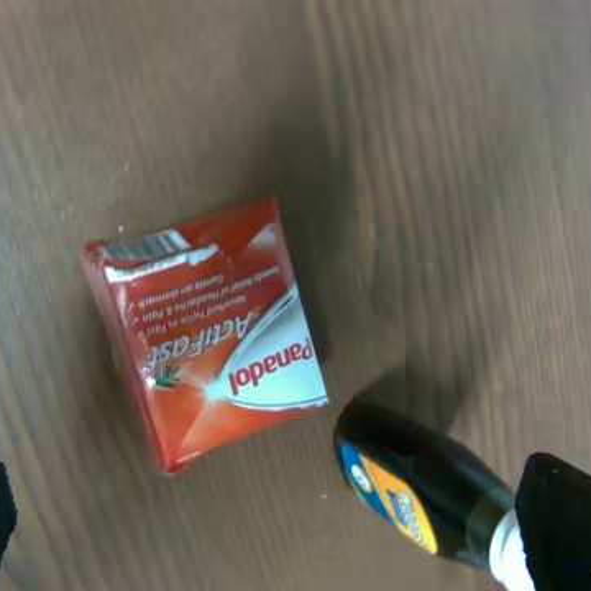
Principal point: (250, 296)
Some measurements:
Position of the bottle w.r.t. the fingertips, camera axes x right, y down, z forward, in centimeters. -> 6.6, 3.7, 10.5
